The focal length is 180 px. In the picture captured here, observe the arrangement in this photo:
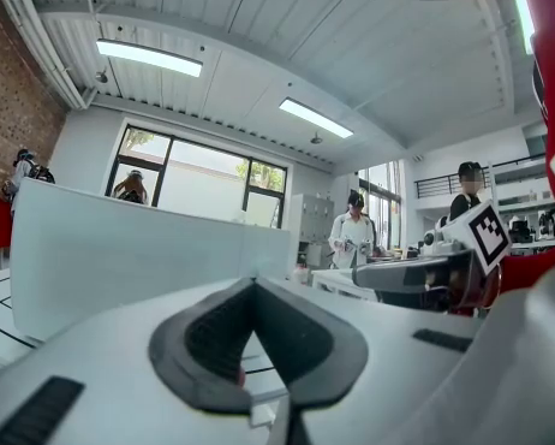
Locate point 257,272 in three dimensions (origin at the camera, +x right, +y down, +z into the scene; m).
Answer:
(-0.031, 0.083, 0.299)

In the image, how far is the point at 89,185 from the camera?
6.153 ft

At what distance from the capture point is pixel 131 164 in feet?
7.841

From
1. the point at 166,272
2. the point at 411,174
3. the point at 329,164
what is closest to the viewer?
the point at 166,272

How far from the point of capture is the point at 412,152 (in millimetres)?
2813

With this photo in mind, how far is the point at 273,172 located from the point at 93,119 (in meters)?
3.626

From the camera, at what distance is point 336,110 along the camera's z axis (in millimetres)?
2344

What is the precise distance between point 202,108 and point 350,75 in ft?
7.429

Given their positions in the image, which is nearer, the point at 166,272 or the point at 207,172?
the point at 166,272

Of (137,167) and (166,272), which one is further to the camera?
(137,167)

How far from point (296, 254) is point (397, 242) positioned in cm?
547.9

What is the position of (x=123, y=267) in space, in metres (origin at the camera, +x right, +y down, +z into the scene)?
(-0.208, 0.071, 0.199)

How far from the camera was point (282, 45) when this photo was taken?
1328mm

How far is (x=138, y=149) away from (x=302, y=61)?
9.651 ft

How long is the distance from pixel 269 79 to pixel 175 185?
231.3cm

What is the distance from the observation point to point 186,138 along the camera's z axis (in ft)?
9.456

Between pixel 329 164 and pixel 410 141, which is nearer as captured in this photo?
pixel 410 141

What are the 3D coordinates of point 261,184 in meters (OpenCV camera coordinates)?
(-0.328, -0.780, 3.683)

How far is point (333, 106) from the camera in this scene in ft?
7.465

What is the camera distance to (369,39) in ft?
3.797

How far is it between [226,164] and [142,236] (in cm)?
340.0

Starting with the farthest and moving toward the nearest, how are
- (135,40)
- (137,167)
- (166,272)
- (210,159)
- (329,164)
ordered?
(329,164) > (210,159) > (137,167) > (135,40) > (166,272)

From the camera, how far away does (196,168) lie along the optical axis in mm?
3018
